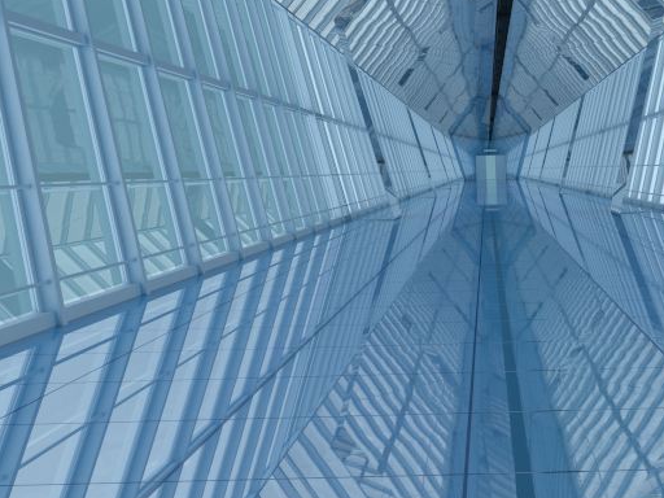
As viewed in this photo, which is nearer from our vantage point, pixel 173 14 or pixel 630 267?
pixel 630 267

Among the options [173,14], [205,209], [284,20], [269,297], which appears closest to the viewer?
[269,297]

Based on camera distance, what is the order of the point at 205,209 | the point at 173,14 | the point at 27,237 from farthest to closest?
the point at 205,209
the point at 173,14
the point at 27,237

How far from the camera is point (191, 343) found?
7.55m

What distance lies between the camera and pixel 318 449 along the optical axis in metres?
4.62

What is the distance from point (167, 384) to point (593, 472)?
104 inches

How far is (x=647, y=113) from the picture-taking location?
78.9ft

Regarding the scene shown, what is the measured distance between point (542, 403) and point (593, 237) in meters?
11.4

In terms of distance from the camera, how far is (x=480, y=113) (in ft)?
186

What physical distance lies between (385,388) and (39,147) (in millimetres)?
24741

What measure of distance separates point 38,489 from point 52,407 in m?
1.43

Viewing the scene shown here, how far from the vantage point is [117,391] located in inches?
237

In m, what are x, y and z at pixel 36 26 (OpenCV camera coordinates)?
(-2.48, -1.78, 9.47)

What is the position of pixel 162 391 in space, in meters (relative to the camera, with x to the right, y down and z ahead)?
(-0.79, 0.61, 5.97)

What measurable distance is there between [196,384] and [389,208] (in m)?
19.0

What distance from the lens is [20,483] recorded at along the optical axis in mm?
4385

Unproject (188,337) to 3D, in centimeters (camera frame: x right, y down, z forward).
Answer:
(-89, 50, 779)

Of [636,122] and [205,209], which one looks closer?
[636,122]

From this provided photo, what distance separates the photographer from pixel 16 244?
97.0 feet

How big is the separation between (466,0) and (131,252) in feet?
30.5

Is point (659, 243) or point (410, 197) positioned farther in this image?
point (410, 197)

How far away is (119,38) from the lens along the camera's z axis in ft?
94.2

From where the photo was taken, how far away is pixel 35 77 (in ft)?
98.1
